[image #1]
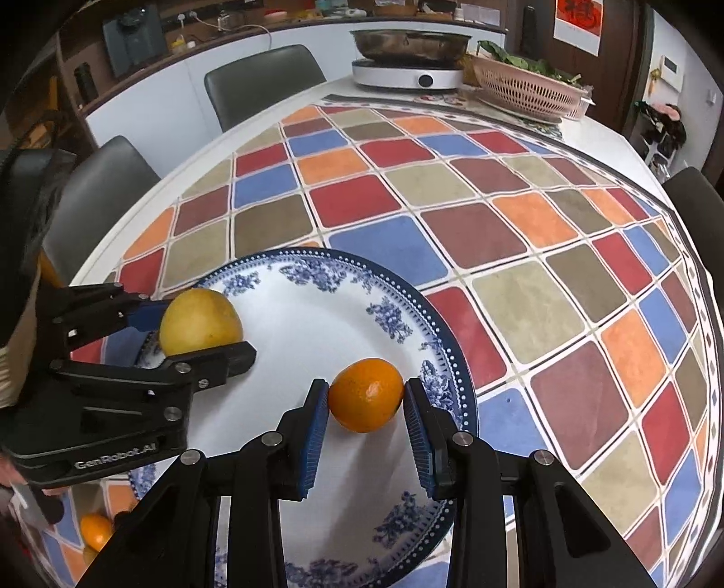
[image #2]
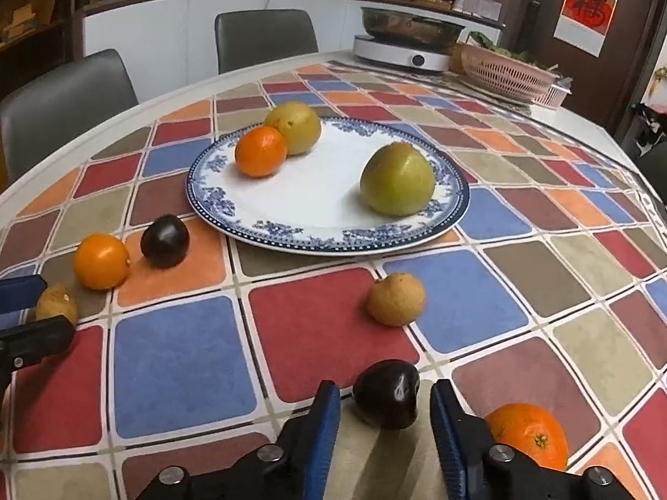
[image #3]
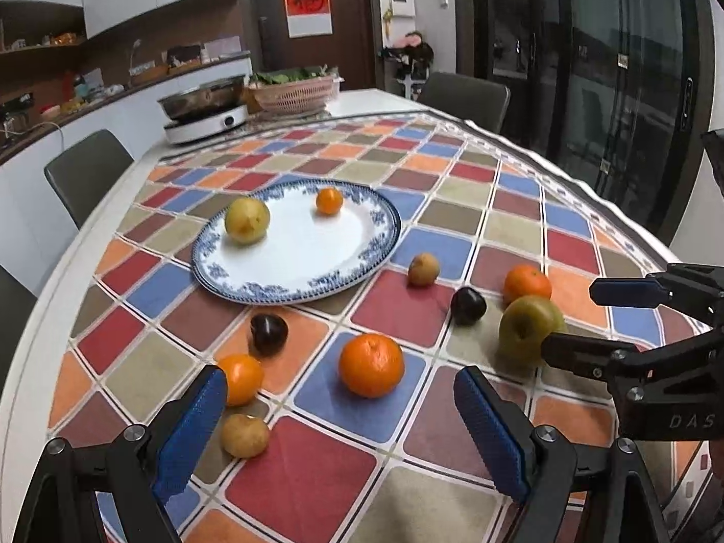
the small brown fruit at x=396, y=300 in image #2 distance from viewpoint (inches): 6.0
